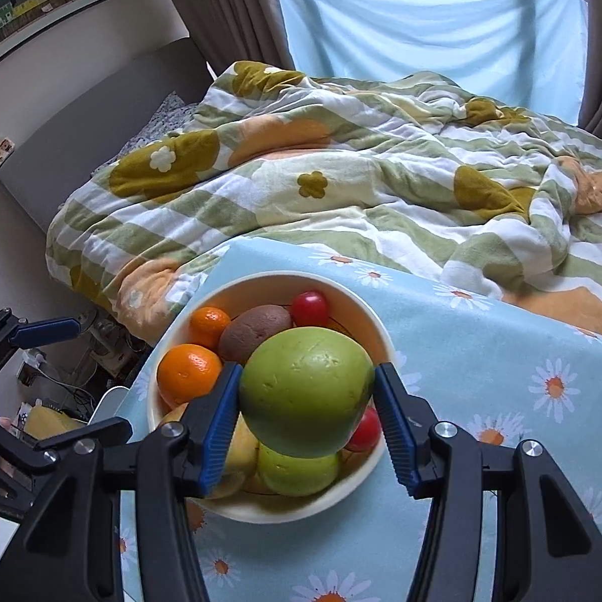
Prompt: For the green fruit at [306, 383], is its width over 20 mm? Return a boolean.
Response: true

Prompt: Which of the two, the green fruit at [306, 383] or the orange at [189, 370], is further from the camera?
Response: orange

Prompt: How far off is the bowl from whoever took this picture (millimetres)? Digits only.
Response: 271

